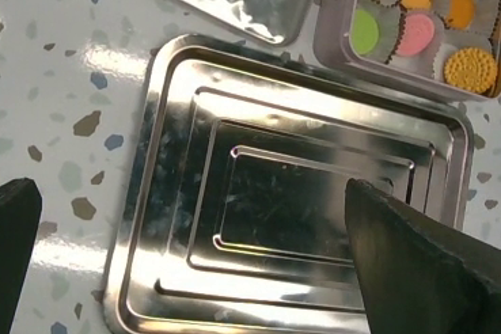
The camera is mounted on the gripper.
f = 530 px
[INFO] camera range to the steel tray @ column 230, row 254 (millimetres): 459
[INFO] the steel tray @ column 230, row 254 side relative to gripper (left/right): right
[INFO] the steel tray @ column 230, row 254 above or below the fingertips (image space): below
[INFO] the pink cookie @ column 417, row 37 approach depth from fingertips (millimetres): 303
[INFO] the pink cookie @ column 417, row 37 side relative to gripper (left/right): right
